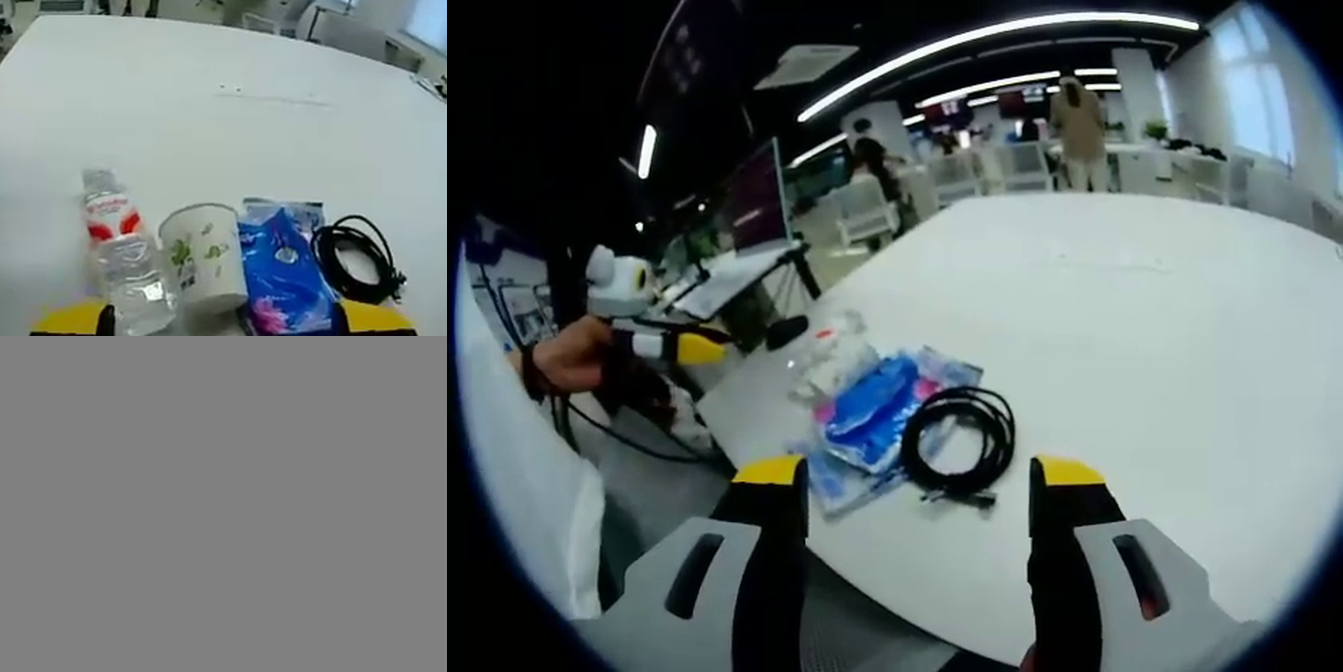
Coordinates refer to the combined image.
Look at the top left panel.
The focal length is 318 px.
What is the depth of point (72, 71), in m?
0.556
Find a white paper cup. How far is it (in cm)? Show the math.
Position in the image: (206, 254)
Opposite edges: (196, 204), (208, 312)
Span in pixels = √((208 - 196)² + (312 - 204)²) = 109 px
Actual span ≈ 8.8 cm
Distance from the camera = focal length × actual span / span in pixels = 318 × 8.8 / 109 = 25.7 cm
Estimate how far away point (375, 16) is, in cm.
270.0
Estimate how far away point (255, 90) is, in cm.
66.2
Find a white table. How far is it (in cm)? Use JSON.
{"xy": [230, 96], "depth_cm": 60.8}
